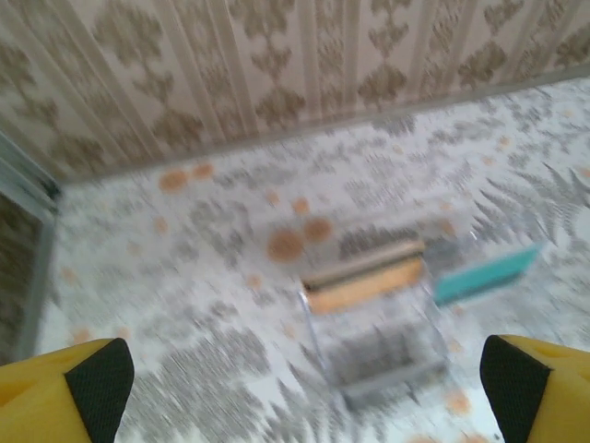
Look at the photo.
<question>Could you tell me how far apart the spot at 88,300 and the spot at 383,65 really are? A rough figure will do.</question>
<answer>453mm</answer>
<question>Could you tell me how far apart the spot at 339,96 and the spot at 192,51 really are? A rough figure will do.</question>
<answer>199mm</answer>
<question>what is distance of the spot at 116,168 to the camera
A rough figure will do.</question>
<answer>498mm</answer>
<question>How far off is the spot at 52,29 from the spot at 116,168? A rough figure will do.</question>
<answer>187mm</answer>
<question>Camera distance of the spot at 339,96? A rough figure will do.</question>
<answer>490mm</answer>
